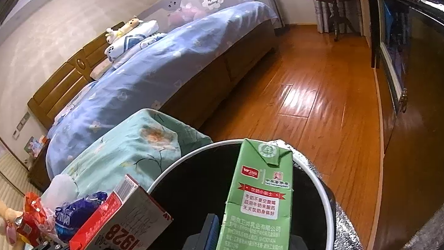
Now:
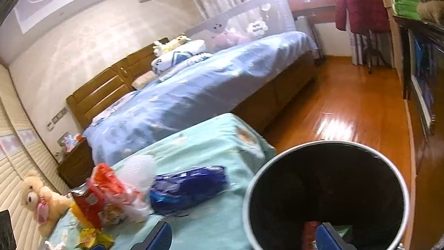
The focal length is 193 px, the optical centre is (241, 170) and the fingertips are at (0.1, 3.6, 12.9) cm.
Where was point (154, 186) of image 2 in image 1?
[56, 218]
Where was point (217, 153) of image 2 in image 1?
[115, 167]
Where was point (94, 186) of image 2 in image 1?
[26, 216]
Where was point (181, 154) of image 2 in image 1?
[95, 167]
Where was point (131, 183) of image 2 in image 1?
[51, 208]
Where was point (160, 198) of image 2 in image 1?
[61, 230]
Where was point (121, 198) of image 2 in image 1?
[44, 227]
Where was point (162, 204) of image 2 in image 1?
[64, 236]
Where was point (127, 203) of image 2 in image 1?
[49, 231]
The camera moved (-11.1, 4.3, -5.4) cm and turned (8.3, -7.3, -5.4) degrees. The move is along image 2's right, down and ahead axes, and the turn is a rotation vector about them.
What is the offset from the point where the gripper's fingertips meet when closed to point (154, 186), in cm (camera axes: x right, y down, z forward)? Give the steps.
Match in image 1: (56, 218)
Lens distortion: too large to triangulate
Estimated depth ~ 23.6 cm
Right of the camera ~ -11.6 cm
Down from the camera ~ 2.0 cm
From the fingertips = (right, down, depth) - fingertips = (-11.6, 2.0, 23.6) - (0.1, 3.6, 12.9) = (-11.7, -1.6, 10.7) cm
Would closing now pinch that exact spot? no
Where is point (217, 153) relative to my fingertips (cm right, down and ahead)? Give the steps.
Match in image 1: (115, 167)
Lens distortion: too large to triangulate
Estimated depth ~ 30.8 cm
Right of the camera ~ -4.0 cm
Down from the camera ~ -2.8 cm
From the fingertips = (right, down, depth) - fingertips = (-4.0, -2.8, 30.8) - (0.1, 3.6, 12.9) = (-4.1, -6.4, 17.9) cm
Would closing now pinch that exact spot? no
